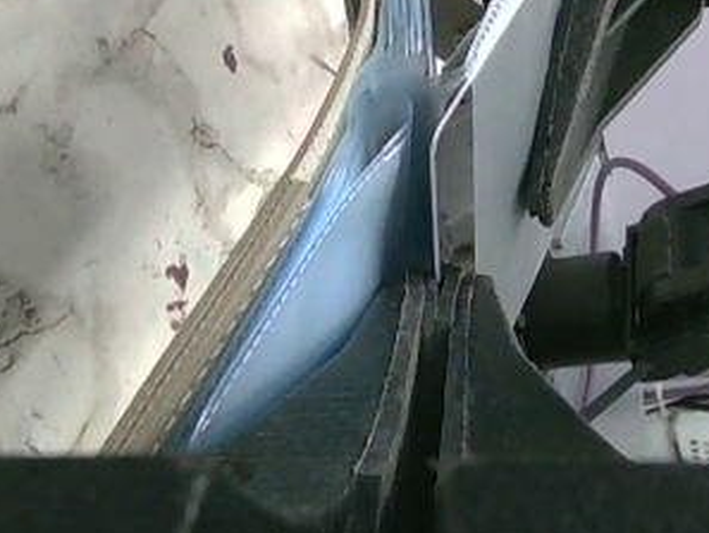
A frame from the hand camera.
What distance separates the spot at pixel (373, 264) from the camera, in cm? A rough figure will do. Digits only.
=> 13
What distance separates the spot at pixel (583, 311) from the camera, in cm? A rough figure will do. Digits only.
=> 49
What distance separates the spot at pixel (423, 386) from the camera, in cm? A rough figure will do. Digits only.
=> 11
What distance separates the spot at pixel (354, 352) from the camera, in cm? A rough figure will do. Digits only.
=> 11
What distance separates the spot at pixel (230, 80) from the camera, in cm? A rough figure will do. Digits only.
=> 32
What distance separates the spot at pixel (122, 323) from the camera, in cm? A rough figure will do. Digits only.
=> 26
